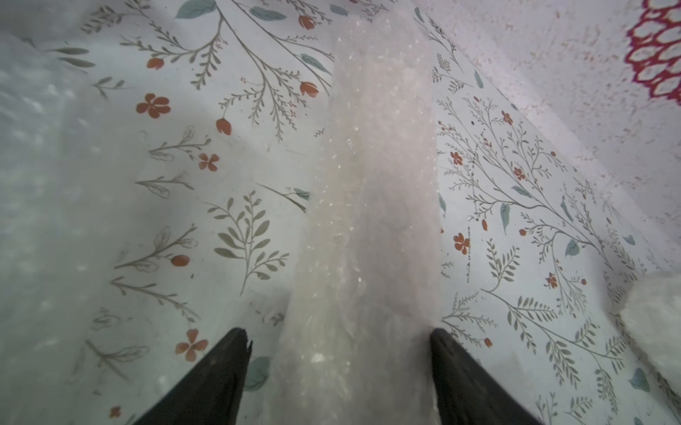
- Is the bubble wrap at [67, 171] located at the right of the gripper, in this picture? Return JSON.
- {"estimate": false}
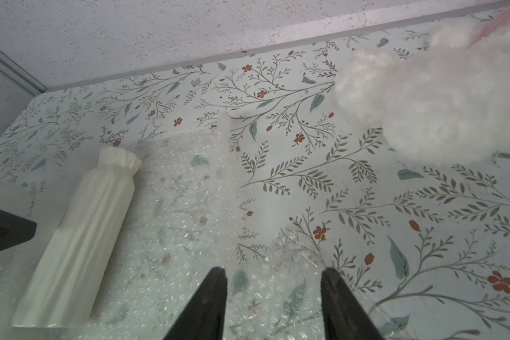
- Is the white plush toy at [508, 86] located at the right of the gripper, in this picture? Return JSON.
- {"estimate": true}
